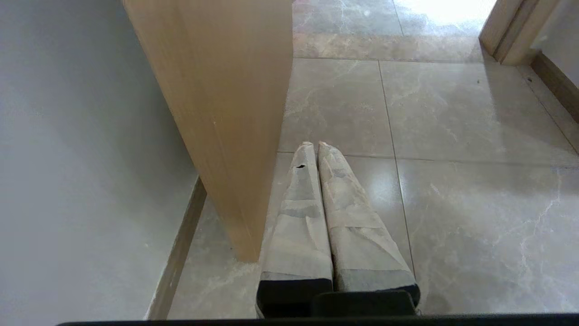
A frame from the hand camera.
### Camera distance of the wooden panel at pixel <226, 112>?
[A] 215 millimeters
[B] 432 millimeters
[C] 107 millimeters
B

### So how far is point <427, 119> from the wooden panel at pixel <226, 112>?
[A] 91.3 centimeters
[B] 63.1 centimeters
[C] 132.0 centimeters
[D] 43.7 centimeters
A

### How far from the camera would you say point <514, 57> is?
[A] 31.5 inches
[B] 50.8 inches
B

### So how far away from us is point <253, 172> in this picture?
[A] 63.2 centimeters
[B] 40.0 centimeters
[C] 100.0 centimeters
A

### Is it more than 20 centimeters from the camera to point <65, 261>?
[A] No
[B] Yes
B

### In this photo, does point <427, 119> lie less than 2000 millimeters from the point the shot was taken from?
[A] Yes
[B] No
A

